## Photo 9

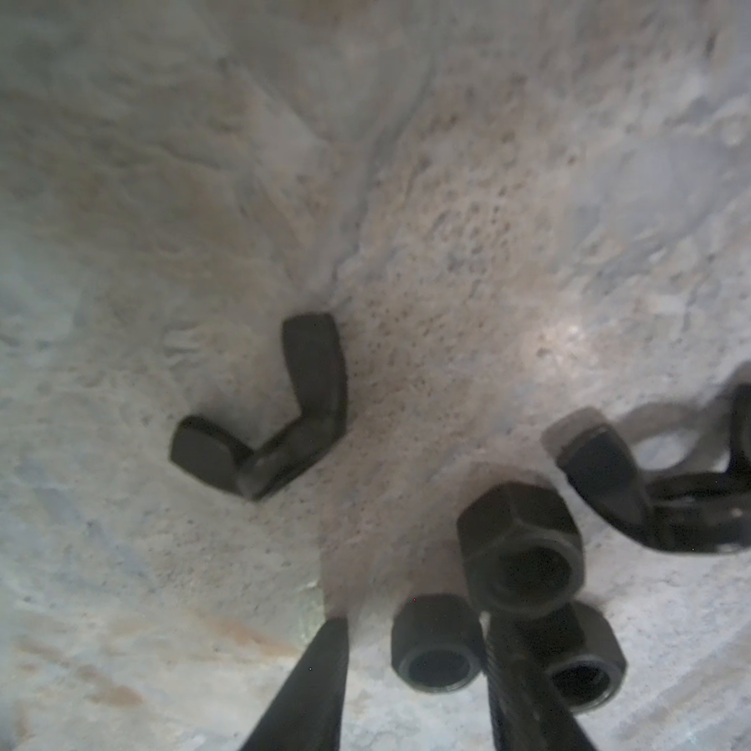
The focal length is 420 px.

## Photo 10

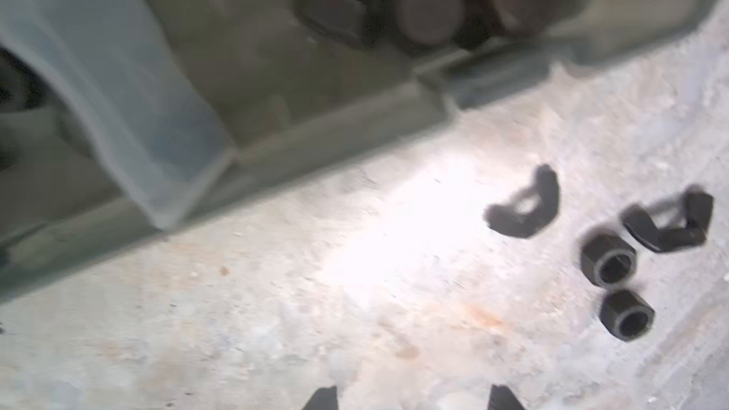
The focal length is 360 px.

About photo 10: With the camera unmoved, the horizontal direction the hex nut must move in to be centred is left.
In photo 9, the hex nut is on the right.
